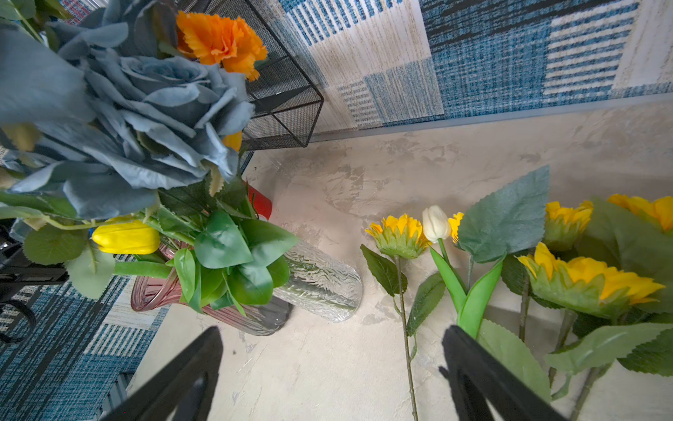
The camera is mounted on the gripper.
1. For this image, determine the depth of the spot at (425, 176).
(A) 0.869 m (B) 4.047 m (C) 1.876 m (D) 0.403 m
D
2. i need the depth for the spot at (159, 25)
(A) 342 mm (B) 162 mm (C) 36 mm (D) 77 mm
B
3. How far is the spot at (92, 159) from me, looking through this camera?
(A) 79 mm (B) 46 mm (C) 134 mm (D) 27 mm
C
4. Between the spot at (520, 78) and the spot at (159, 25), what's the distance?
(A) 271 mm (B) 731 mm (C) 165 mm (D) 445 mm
D
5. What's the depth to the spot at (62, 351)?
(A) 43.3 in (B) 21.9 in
B
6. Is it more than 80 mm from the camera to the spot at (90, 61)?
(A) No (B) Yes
B
